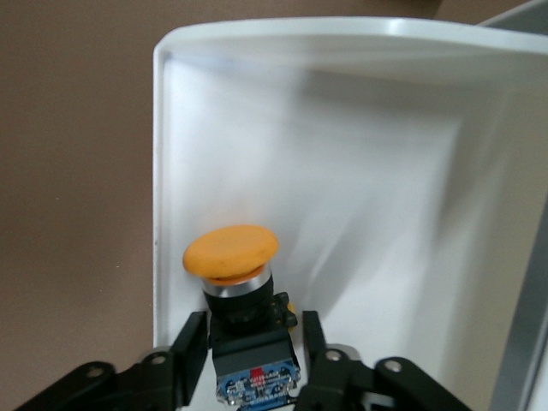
length of the yellow button = 0.039 m
